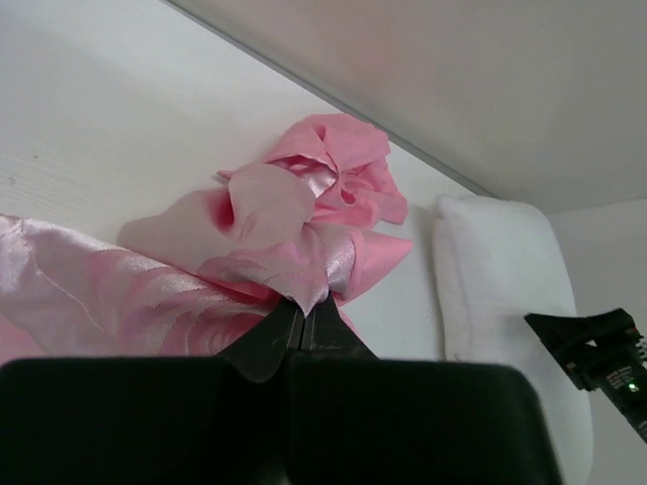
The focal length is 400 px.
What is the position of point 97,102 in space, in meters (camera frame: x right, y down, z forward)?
(-0.255, -0.162, 0.444)

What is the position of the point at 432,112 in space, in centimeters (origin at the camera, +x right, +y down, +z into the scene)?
(18.4, -22.7, 67.1)

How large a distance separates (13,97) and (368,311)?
1.747 feet

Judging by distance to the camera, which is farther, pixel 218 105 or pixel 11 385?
pixel 218 105

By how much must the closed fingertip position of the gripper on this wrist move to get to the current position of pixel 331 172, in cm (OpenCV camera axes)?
(1.5, -10.5, 32.5)

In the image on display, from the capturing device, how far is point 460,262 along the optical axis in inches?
25.63

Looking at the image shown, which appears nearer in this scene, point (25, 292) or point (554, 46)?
point (25, 292)

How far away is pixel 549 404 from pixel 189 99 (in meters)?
0.660

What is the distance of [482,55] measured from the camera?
0.529 m

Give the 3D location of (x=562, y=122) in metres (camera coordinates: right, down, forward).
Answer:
(0.392, -0.202, 0.644)

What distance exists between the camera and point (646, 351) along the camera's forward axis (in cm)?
49.0

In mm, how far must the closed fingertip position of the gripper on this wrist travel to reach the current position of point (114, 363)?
116

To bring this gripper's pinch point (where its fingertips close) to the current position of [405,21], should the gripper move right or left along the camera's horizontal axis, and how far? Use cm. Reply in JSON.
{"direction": "right", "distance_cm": 10.9}

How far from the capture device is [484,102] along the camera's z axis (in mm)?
622

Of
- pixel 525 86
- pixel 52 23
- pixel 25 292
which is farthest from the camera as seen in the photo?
pixel 525 86

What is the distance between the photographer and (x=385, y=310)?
680mm

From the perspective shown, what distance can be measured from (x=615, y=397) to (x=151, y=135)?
2.085 feet

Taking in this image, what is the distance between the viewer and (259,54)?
586 mm

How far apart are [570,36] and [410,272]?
16.40 inches

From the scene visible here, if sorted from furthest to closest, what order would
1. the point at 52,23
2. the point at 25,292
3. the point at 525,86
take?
1. the point at 525,86
2. the point at 52,23
3. the point at 25,292

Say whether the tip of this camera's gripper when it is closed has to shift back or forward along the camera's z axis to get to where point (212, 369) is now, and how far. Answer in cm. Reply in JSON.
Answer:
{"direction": "back", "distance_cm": 11.2}

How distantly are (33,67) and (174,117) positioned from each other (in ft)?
0.478

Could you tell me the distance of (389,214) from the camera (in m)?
0.643

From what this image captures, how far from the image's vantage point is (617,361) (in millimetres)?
477

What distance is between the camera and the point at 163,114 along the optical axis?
48.6 centimetres

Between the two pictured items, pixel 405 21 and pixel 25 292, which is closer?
pixel 25 292

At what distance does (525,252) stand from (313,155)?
0.440m
